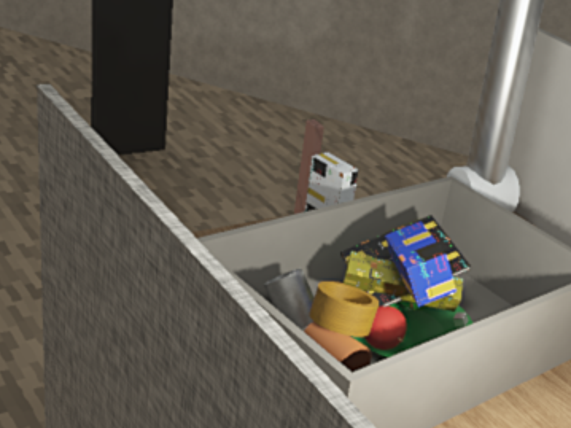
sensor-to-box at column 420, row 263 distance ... 1.43 m.
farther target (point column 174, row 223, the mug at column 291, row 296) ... The mug at column 291, row 296.
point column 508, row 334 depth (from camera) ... 1.40 m.
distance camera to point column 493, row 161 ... 1.82 m.
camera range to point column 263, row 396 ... 1.05 m.
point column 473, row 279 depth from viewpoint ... 1.79 m.
